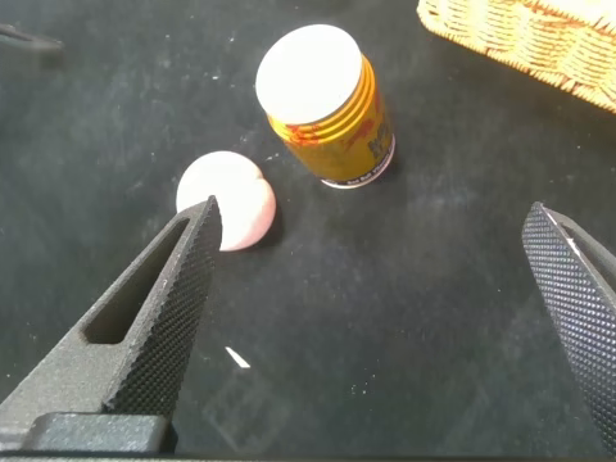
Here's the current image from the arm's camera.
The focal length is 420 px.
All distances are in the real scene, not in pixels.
The distance separating point <22, 25> and point <350, 58> is roughly 454 millimetres.
The distance separating point <420, 431> and point <331, 261> is roughly 119 millimetres.
The distance separating point <297, 211> and point <439, 125> is roughly 117 millimetres.
The camera sees point <420, 431> at a depth of 239 millimetres.
Checking point <297, 211> against point <350, 58>, the one with less depth is point <350, 58>.
From the viewpoint of this photo, point <331, 261> is 286 millimetres away.
